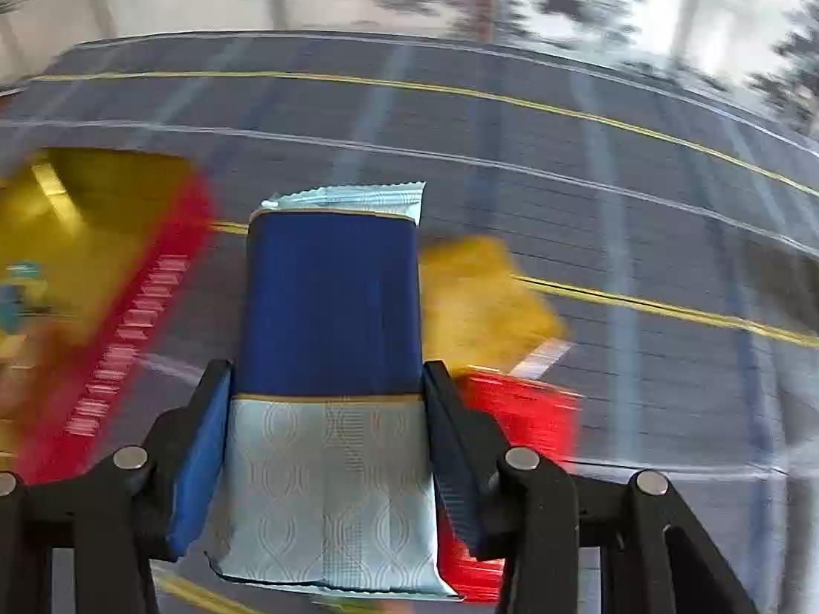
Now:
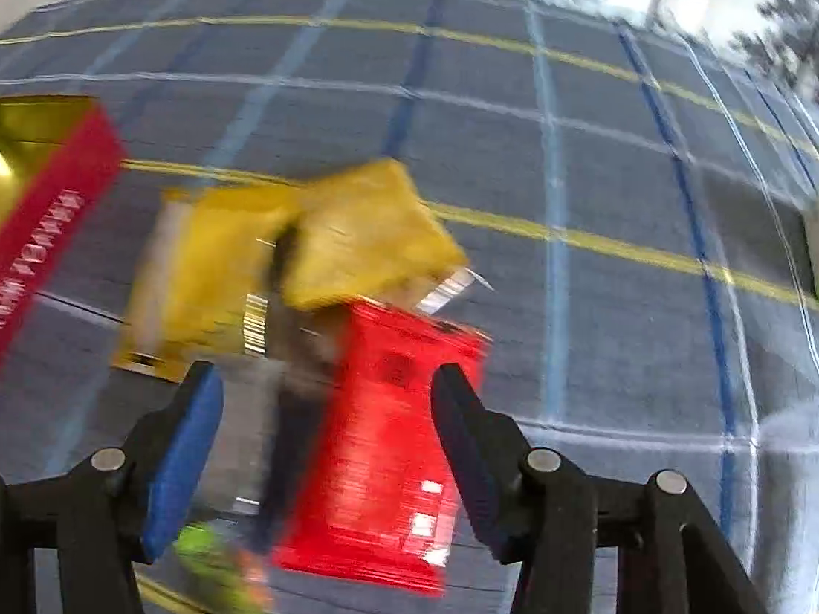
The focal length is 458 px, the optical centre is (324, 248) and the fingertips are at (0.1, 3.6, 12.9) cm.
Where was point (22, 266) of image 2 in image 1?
[135, 332]
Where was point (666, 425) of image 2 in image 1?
[712, 460]
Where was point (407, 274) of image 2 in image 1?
[516, 346]
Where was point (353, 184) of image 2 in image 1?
[456, 261]
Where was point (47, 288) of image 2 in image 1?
[153, 352]
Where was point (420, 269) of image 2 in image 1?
[525, 340]
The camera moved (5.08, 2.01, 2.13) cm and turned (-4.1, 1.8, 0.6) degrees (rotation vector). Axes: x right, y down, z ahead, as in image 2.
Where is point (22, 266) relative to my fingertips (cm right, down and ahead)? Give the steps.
In image 1: (135, 332)
Lens distortion: too large to triangulate
Estimated depth ≈ 21.1 cm
Right of the camera ≈ -16.5 cm
Down from the camera ≈ 1.0 cm
From the fingertips = (right, down, depth) - fingertips = (-16.5, 1.0, 21.1) - (0.1, 3.6, 12.9) = (-16.6, -2.6, 8.2) cm
Would closing now pinch that exact spot? no
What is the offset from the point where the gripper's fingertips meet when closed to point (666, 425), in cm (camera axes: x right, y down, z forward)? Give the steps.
In image 1: (712, 460)
Lens distortion: too large to triangulate
Estimated depth ≈ 15.6 cm
Right of the camera ≈ 15.8 cm
Down from the camera ≈ 8.2 cm
From the fingertips = (right, down, depth) - fingertips = (15.8, 8.2, 15.6) - (0.1, 3.6, 12.9) = (15.7, 4.6, 2.7) cm
Would closing now pinch that exact spot? no
